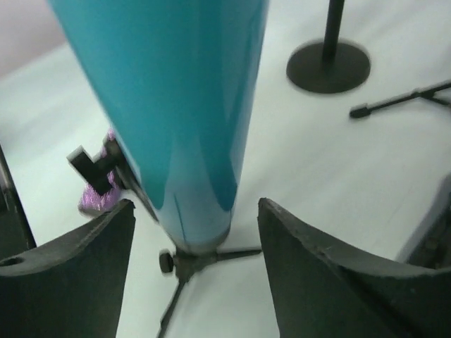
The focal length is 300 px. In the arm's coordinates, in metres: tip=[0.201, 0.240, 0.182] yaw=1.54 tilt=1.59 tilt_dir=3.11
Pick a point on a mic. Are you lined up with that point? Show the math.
Mic: pixel (177, 105)
Going straight down, the gripper lands at: (236, 304)
Error right in the picture ≈ 0.013 m, ignoring height (the point only appears left of the landing spot because of the viewpoint)
Error up in the picture ≈ -0.023 m, ignoring height (the point only appears above the landing spot because of the viewpoint)
Picture right, in the arm's axes = (cos(yaw), sin(yaw)) = (cos(1.54), sin(1.54)) = (0.031, 1.000)
Picture up, in the arm's axes = (-sin(yaw), cos(yaw)) = (-1.000, 0.031)
Move = error right × picture right + error up × picture up = 0.013 × (0.031, 1.000) + (-0.023) × (-1.000, 0.031) = (0.023, 0.012) m
Target = tip + move = (0.201, 0.240) + (0.023, 0.012) = (0.224, 0.252) m
Length of the move = √(0.023² + 0.012²) = 0.026 m
Lined up (within 0.02 m)? 0.026 ≥ 0.02, so no
